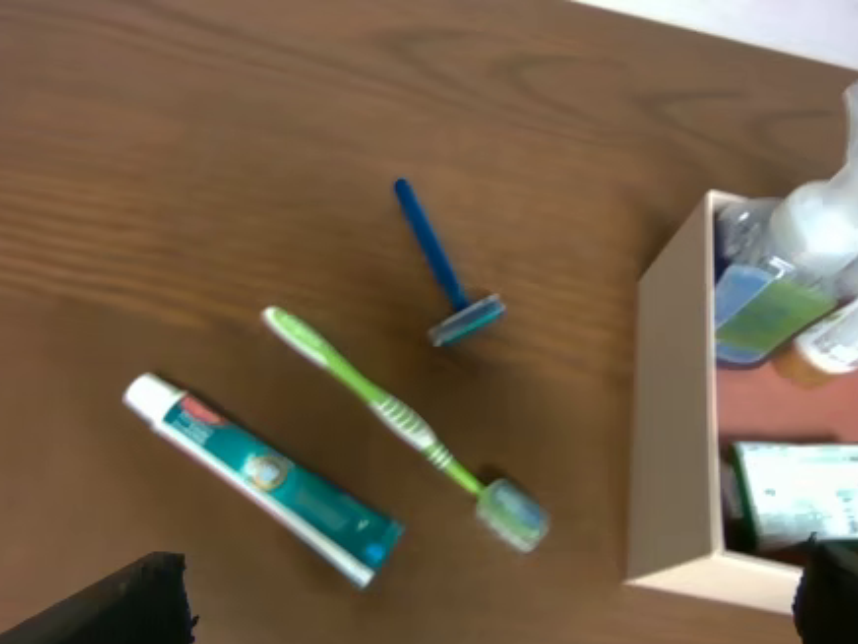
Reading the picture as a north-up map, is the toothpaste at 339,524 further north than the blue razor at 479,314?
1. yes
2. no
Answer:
2
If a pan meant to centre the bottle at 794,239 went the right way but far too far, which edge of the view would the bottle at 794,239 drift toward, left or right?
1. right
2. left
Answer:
2
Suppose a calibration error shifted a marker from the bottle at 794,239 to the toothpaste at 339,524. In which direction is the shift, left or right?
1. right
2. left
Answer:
2
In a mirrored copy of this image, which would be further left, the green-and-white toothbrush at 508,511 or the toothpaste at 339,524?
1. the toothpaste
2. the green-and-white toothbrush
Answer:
2
